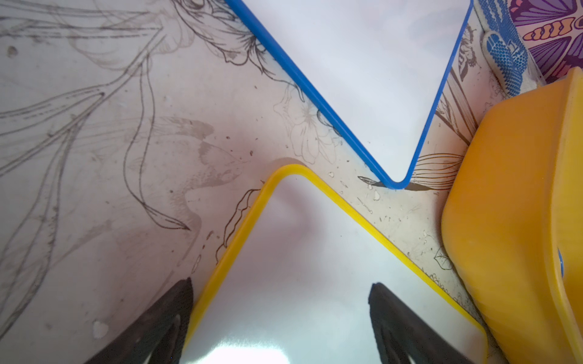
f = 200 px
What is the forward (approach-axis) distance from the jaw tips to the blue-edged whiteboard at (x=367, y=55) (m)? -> Roughly 0.120 m
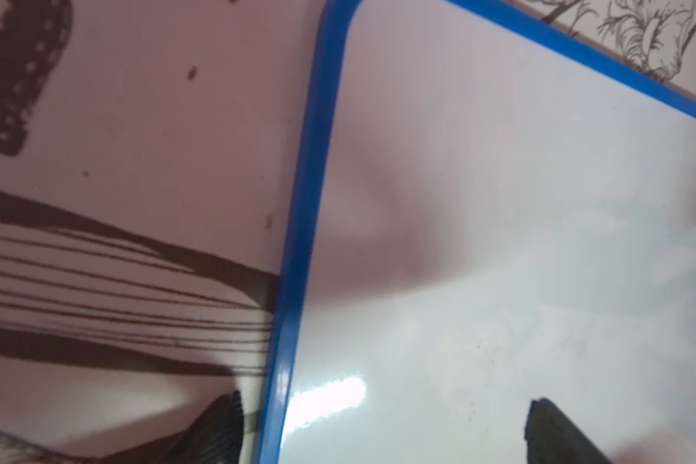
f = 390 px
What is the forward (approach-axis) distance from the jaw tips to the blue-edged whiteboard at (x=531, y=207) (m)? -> Roughly 0.049 m
